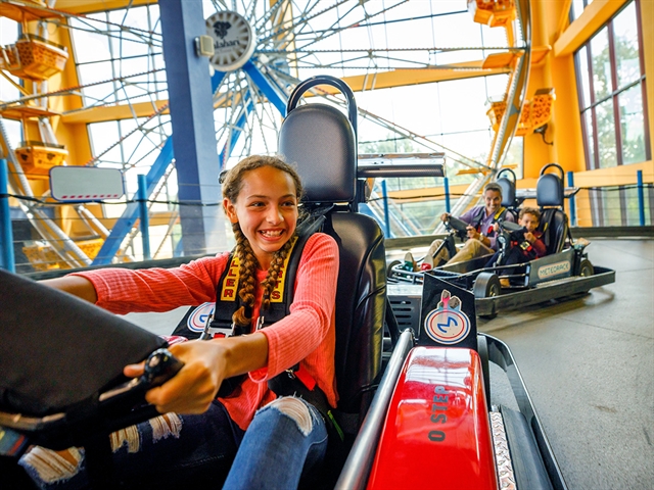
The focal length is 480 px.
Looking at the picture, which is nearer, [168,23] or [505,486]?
[505,486]

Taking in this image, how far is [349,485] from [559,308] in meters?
2.99

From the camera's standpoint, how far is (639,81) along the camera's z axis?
8047 mm

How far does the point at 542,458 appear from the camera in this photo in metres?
1.12

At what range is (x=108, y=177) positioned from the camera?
178 inches

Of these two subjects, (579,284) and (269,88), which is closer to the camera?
(579,284)

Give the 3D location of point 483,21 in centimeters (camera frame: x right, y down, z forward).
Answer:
(245, -349, 746)

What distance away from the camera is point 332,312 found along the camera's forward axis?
986 millimetres

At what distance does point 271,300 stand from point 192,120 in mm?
4935

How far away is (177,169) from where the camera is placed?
554 cm

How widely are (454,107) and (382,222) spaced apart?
22.1 ft

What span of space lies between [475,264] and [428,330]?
2.52 metres

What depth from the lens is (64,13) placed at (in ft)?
19.5

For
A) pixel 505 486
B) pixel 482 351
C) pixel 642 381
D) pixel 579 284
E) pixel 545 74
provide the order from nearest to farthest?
1. pixel 505 486
2. pixel 482 351
3. pixel 642 381
4. pixel 579 284
5. pixel 545 74

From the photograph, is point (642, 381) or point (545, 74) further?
point (545, 74)

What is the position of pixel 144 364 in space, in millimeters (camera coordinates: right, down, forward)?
(-188, 124, 491)

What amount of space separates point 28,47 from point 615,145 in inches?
412

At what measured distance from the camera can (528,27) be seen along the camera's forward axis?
23.8ft

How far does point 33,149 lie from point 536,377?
27.0ft

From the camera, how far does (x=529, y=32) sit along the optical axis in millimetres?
7285

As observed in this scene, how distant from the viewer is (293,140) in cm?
125

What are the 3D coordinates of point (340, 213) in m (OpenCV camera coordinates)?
(0.04, -0.08, 1.22)

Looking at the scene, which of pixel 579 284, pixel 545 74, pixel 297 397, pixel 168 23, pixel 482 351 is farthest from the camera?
pixel 545 74
